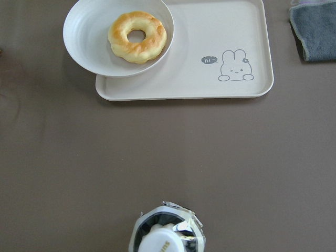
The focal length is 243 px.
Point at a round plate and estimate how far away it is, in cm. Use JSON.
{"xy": [84, 48], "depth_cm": 44.7}
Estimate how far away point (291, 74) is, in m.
0.416
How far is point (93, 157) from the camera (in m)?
0.403
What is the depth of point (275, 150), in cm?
37.9
